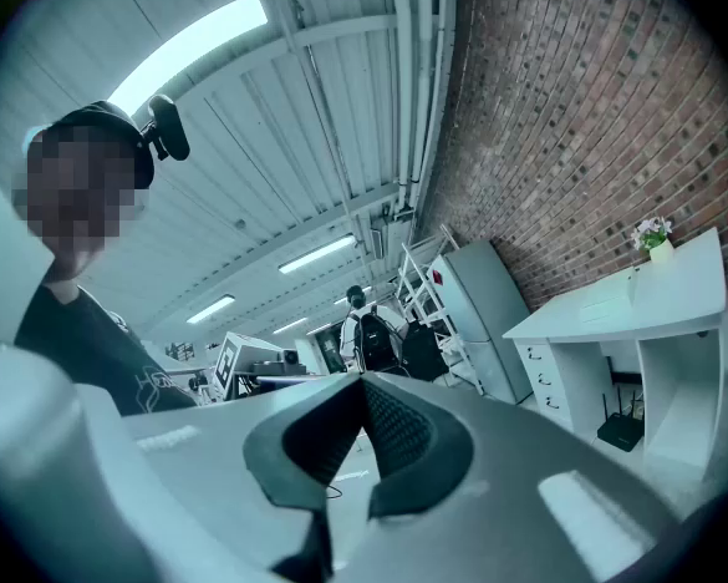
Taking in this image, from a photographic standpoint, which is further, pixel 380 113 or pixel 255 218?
pixel 255 218

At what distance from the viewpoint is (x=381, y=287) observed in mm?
4257

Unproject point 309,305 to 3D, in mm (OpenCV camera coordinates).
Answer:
(-1246, 334, 4207)

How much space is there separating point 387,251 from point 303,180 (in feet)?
7.395

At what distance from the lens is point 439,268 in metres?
1.720

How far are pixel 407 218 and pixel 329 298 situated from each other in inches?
96.02

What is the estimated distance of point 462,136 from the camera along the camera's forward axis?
4.114ft

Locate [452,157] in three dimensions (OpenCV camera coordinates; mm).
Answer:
(894, -1323, 1534)

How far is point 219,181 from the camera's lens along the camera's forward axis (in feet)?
4.553

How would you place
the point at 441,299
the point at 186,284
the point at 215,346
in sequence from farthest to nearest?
the point at 215,346
the point at 186,284
the point at 441,299

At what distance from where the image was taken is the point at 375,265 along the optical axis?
418.3cm

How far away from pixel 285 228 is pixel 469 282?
234.7 cm

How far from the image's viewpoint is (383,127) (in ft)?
5.217

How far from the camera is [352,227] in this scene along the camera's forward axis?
304.3cm

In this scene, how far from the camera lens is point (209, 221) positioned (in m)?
1.718

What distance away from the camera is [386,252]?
383.2 centimetres

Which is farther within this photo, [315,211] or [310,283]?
[310,283]

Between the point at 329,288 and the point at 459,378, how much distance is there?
9.930 feet

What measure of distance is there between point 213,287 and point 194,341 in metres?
2.564

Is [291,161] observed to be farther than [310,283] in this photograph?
No

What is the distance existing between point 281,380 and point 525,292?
6.723ft

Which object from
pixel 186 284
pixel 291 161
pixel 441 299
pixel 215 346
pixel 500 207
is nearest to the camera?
pixel 500 207

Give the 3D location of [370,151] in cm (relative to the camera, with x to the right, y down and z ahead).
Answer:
(7.8, -158.6, 182.8)
